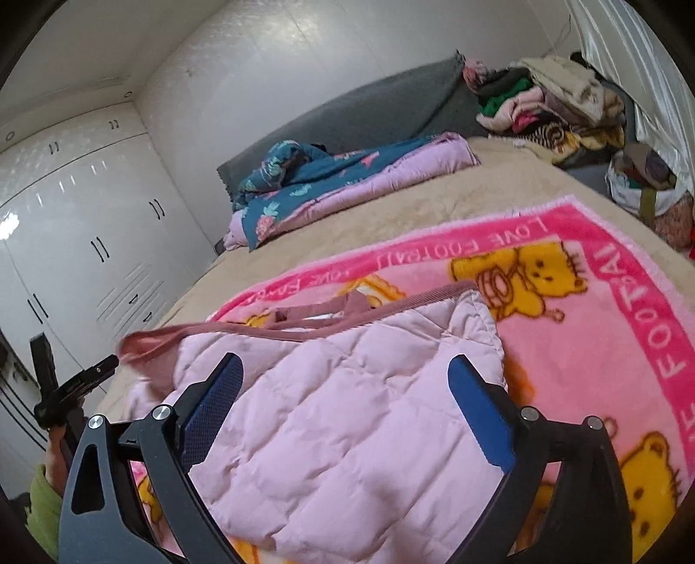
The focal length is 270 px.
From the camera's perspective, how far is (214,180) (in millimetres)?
2256

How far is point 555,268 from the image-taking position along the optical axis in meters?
0.318

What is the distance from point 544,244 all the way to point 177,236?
289.8 centimetres

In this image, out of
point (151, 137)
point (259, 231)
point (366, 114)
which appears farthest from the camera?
point (151, 137)

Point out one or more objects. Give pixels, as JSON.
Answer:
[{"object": "green sleeve", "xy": [44, 507]}]

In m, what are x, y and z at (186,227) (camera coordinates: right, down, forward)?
(-1.721, -0.612, 2.465)

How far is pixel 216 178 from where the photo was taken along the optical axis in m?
2.241

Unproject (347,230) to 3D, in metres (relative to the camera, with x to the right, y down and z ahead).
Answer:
(0.006, -0.191, 0.923)

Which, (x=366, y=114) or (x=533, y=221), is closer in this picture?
(x=533, y=221)

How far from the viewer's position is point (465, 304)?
23.3 cm

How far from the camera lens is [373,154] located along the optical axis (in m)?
1.170

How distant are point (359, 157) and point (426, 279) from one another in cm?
101.6

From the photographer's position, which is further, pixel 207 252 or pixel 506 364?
pixel 207 252

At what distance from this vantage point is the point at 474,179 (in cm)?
80.4

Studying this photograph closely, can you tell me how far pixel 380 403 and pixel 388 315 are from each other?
0.289ft

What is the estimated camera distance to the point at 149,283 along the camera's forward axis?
1944mm

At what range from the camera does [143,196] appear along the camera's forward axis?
6.427 ft

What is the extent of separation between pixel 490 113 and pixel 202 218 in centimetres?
279.3
